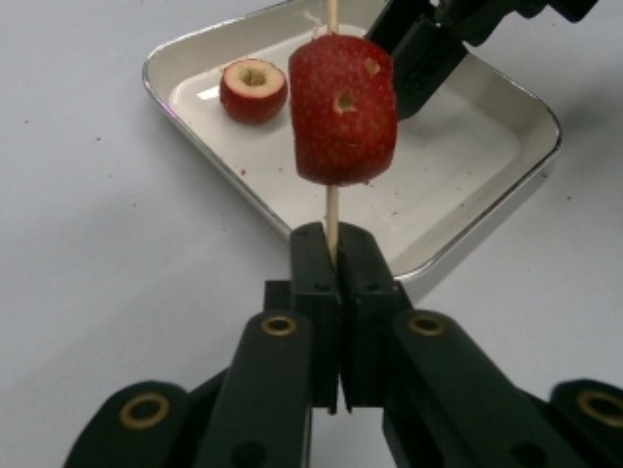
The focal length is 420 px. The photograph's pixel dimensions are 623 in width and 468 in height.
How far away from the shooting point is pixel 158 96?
0.595ft

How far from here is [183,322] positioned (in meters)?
0.137

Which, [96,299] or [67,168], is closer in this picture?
[96,299]

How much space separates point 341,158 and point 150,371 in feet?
0.304

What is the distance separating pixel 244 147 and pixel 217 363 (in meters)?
0.093

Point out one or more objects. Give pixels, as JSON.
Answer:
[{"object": "thin wooden skewer", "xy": [333, 217]}]

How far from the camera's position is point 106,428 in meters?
0.051

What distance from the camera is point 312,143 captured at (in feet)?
0.255

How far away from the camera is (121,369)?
0.410ft

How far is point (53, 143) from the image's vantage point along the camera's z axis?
169 millimetres

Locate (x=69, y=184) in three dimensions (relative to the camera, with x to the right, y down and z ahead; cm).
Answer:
(-9.5, -1.9, 15.9)

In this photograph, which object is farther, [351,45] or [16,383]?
[16,383]

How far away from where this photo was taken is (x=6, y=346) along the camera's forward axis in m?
0.123

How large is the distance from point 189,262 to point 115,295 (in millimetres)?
27

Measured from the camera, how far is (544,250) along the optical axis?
18.1 cm

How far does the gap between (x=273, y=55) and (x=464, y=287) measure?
0.150 m

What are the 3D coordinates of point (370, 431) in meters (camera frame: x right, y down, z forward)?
(0.018, 0.060, 0.128)

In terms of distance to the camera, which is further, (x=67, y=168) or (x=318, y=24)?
(x=318, y=24)
